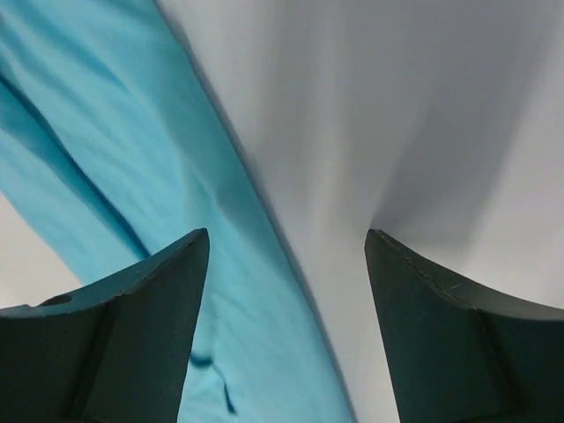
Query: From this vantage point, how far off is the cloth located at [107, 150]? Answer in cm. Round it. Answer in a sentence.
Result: The distance from the camera to the cloth located at [107, 150] is 18 centimeters.
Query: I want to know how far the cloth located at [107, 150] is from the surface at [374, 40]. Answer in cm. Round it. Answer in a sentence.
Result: The Euclidean distance from the cloth located at [107, 150] to the surface at [374, 40] measures 15 centimeters.
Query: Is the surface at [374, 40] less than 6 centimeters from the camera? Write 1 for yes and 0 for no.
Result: 0
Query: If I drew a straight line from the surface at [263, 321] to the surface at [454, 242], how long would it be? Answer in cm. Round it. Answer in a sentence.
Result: The real-world distance between the surface at [263, 321] and the surface at [454, 242] is approximately 12 centimeters.
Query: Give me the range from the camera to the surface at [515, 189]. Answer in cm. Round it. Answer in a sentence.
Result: The surface at [515, 189] has a depth from the camera of 12 centimeters.
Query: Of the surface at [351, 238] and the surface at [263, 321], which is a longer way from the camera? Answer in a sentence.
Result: Out of the surface at [351, 238] and the surface at [263, 321], the one further from the camera is the surface at [263, 321].
